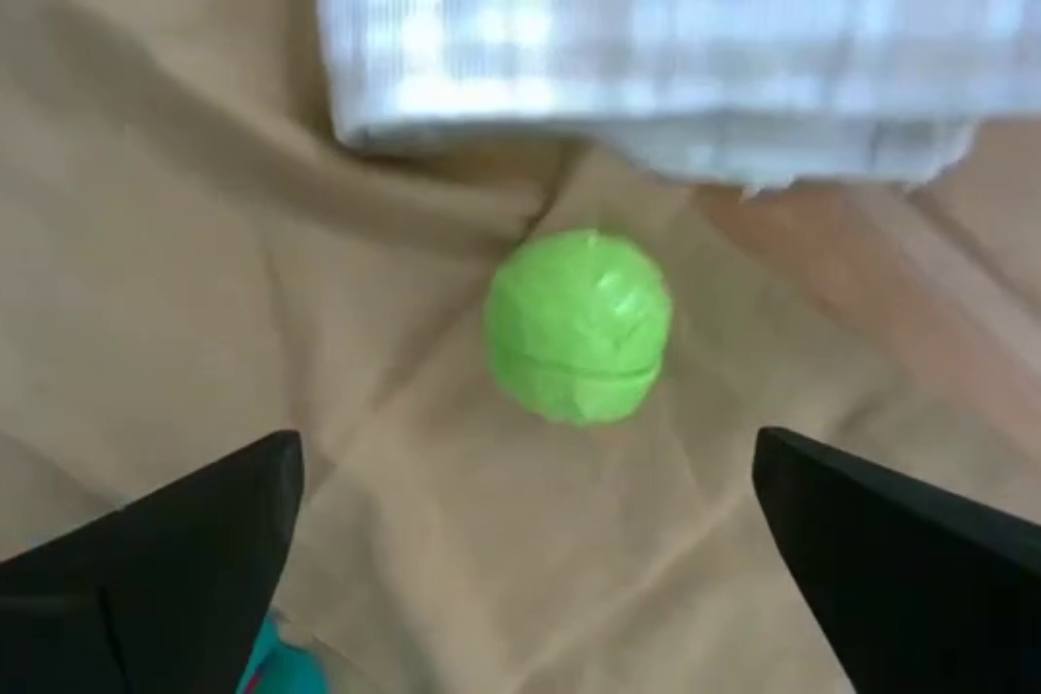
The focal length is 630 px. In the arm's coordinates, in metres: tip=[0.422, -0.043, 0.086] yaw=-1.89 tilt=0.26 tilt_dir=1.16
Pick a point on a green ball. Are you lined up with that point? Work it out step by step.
Green ball: pixel (577, 315)
Going straight down, the gripper lands at: (569, 359)
Offset right in the image: about 0.001 m
Offset up in the image: about 0.010 m
Image right, in the arm's axes = (cos(yaw), sin(yaw)) = (cos(-1.89), sin(-1.89)) = (-0.314, -0.949)
Image up, in the arm's axes = (-sin(yaw), cos(yaw)) = (0.949, -0.314)
Move = offset right * image right + offset up * image up = 0.001 * (-0.314, -0.949) + 0.010 * (0.949, -0.314) = (0.009, -0.004) m
Goal = tip + move = (0.422, -0.043) + (0.009, -0.004) = (0.431, -0.047) m
Distance to move = sqrt(0.009^2 + (-0.004)^2) = 0.010 m
Lined up (within 0.02 m)? 0.010 < 0.02, so yes
